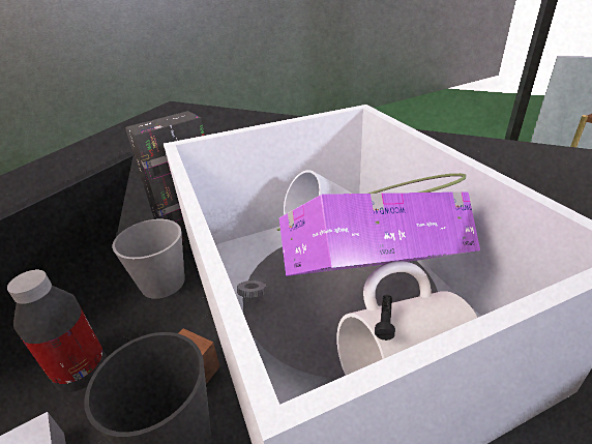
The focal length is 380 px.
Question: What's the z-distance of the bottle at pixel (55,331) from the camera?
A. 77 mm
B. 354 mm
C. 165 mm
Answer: B. 354 mm

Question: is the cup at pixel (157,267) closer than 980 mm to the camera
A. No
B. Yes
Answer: B. Yes

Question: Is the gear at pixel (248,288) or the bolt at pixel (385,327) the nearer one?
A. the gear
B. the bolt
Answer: B. the bolt

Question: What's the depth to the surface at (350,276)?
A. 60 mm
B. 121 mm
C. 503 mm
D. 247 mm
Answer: C. 503 mm

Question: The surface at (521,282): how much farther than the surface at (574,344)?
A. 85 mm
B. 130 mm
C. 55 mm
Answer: A. 85 mm

